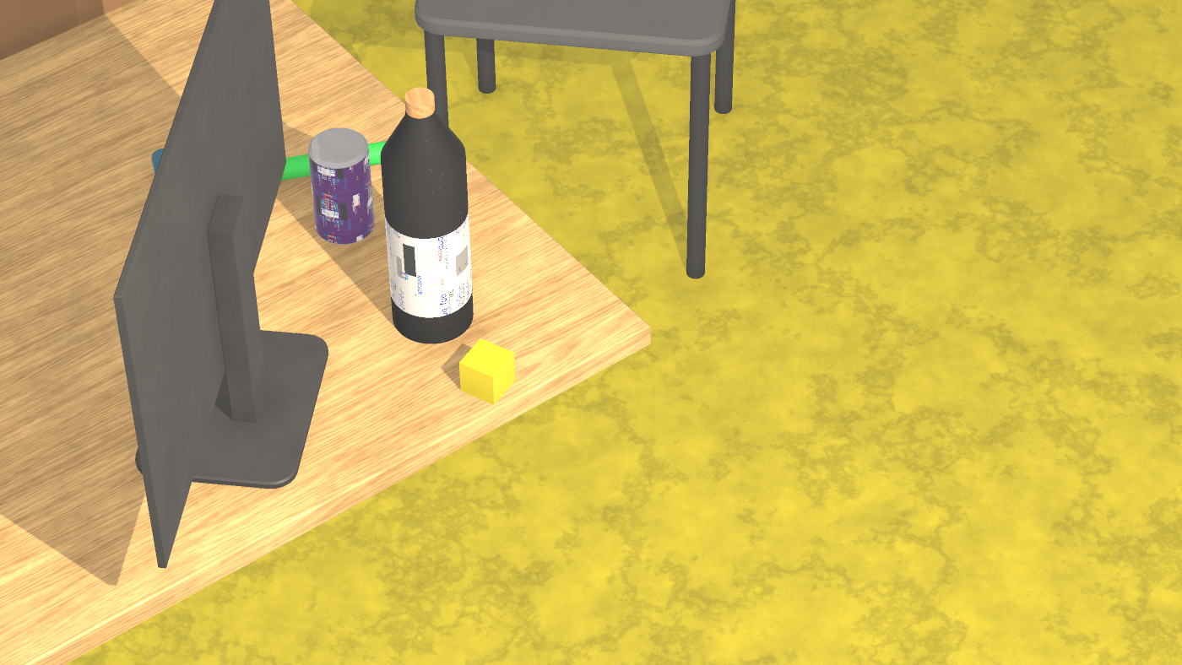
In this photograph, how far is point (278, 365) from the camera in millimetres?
3202

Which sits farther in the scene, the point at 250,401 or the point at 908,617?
the point at 908,617

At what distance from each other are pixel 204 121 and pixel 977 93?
2.148 meters

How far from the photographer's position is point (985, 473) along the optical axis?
4228 millimetres

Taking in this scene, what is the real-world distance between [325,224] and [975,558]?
1214 millimetres

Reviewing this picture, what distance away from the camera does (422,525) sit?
13.667ft

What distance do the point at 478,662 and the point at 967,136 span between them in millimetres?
1286

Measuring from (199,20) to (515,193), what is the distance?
1.089 meters

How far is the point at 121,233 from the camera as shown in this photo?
11.039 ft

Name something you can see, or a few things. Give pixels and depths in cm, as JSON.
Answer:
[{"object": "bottle", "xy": [427, 224], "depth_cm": 311.5}, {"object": "cube", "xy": [487, 371], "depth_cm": 314.9}]

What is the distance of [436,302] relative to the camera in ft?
10.481

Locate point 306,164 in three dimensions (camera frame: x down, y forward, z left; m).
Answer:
(-0.191, 3.411, 0.323)

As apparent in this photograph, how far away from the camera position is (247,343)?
10.063 ft

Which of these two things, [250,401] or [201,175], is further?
[250,401]

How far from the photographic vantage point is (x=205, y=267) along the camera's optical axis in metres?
2.965

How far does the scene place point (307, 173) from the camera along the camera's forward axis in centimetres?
341.6

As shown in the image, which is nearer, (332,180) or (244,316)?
(244,316)

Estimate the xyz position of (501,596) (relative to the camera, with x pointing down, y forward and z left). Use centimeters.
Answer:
(35.7, 407.4, 12.1)
